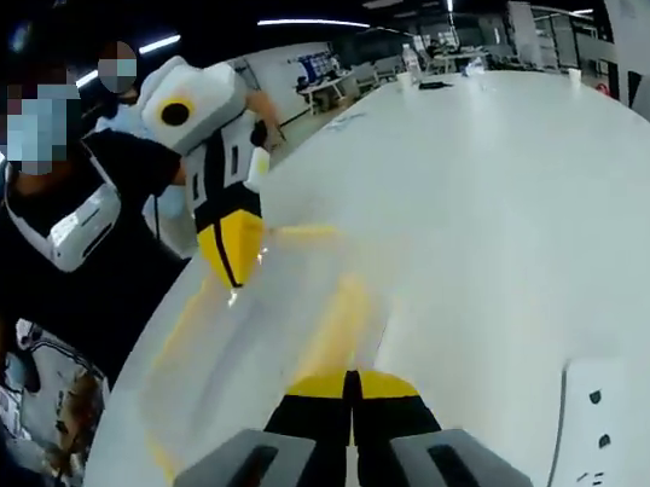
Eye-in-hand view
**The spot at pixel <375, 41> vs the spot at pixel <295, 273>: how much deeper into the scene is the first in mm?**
4503 mm

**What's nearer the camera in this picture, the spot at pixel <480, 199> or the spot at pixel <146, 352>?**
the spot at pixel <480, 199>

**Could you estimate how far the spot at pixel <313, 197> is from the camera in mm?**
437 mm

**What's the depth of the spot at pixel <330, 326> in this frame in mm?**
223 mm

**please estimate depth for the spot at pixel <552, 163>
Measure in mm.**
253 mm

